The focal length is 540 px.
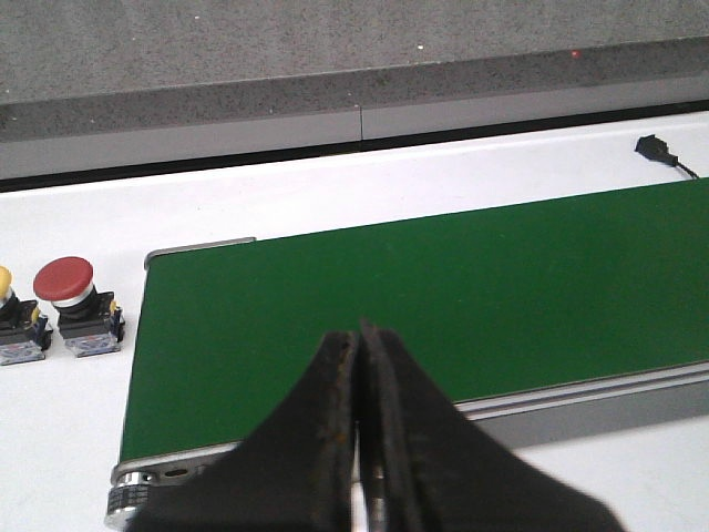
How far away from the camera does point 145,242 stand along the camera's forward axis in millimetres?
497

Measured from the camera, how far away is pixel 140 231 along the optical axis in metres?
0.508

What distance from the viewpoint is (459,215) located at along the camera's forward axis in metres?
0.405

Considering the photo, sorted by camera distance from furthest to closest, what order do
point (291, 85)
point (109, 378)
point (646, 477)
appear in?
point (291, 85) → point (109, 378) → point (646, 477)

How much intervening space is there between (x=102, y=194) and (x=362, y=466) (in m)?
0.515

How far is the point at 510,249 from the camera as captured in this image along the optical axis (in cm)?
37.9

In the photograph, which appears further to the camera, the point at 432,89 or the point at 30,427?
the point at 432,89

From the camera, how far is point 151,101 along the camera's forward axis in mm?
510

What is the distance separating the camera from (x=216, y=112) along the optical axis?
0.528m

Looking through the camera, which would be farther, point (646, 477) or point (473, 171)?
point (473, 171)

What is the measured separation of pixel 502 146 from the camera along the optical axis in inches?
22.78

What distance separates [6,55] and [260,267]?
15.77 inches

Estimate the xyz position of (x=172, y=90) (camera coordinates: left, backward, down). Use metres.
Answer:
(0.169, -0.504, -0.139)

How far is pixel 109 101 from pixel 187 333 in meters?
0.275

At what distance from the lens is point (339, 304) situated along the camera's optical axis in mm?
352

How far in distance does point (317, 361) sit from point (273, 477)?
0.039 m

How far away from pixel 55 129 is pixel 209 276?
0.877ft

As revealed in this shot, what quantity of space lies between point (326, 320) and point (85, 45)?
1.404 ft

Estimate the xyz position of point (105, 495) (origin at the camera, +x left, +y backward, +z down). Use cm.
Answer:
(15.5, -34.0, 15.8)

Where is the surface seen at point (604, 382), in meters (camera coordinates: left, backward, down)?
(-0.139, -0.307, 0.079)

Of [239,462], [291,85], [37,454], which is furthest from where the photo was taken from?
[291,85]

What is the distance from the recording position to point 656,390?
0.314 meters

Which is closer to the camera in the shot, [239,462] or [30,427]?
[239,462]
